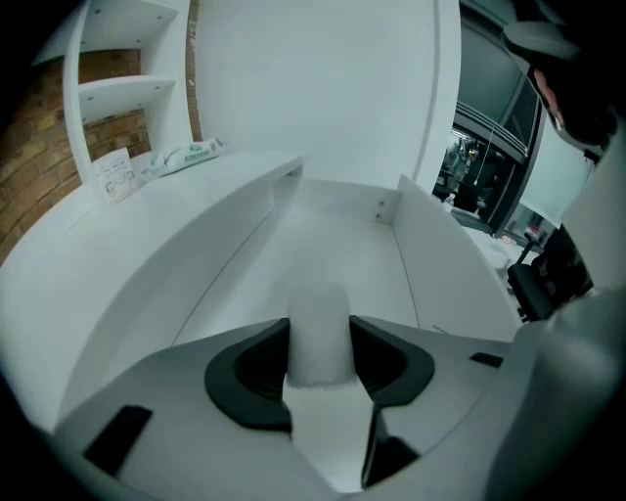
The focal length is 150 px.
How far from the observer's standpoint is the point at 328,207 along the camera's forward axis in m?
0.304

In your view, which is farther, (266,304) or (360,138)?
(360,138)

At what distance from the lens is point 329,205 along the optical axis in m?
0.301

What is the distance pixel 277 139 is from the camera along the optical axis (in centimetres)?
51.8

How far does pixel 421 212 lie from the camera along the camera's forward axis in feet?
0.574

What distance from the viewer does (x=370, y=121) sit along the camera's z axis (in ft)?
1.384

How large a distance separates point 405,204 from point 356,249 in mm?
118

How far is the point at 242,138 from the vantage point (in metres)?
0.527

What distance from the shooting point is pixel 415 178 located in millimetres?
504

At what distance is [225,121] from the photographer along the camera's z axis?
0.478 meters

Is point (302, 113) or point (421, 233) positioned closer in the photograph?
point (421, 233)

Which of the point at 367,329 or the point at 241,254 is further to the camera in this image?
the point at 241,254

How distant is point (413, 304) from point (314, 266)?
0.142 metres

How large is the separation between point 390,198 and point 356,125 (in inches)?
15.66

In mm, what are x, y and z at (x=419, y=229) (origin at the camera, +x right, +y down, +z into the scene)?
(144, -26, 178)

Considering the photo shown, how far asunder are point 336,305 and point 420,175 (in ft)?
2.170

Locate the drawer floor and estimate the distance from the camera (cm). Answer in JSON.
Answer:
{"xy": [322, 257], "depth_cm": 22.0}

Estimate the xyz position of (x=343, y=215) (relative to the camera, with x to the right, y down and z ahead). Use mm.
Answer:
(62, -70, 306)
